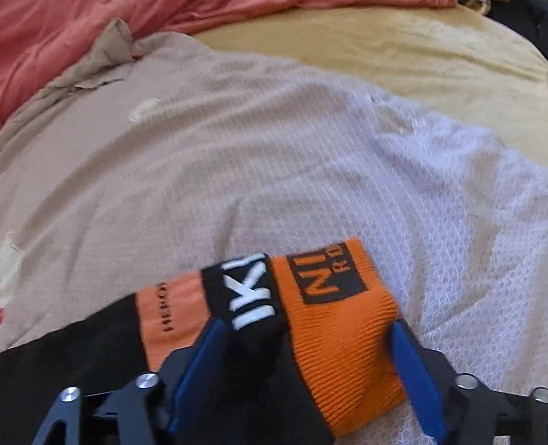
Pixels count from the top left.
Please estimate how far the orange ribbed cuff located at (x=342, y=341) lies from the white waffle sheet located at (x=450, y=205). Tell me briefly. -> ~102 millimeters
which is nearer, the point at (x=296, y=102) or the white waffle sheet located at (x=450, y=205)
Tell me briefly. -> It's the white waffle sheet located at (x=450, y=205).
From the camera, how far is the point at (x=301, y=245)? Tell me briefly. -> 147 millimeters, roughly.
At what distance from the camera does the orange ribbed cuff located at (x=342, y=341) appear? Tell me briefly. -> The camera is 100 millimeters from the orange ribbed cuff located at (x=342, y=341).
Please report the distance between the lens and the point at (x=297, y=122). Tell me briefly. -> 194 millimeters, roughly.
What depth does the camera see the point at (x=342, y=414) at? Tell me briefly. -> The point at (x=342, y=414) sits about 86 millimeters away.
